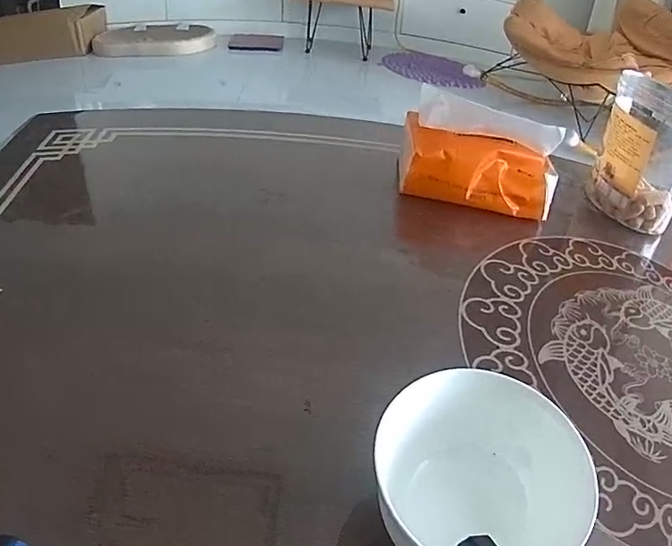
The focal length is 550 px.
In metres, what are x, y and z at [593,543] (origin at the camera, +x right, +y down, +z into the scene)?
(0.154, 0.142, 0.262)

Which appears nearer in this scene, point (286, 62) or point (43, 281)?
point (43, 281)

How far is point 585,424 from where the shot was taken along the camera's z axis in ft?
1.082

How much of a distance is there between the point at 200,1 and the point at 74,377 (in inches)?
107.16

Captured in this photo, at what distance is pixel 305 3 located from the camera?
2.555 metres

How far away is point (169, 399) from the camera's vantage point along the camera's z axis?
30.1cm

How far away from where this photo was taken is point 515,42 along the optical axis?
196.0 centimetres

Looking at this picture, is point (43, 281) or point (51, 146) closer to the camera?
point (43, 281)

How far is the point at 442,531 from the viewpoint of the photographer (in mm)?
242

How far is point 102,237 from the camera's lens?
1.362 ft

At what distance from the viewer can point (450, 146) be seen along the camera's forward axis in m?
0.489

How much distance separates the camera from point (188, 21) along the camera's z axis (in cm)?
259.7

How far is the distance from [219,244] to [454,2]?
8.645 ft

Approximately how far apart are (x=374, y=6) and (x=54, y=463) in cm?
253.4

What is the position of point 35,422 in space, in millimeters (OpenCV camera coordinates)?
(-172, 82, 274)

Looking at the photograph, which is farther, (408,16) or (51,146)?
(408,16)

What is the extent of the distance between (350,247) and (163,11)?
2.663m
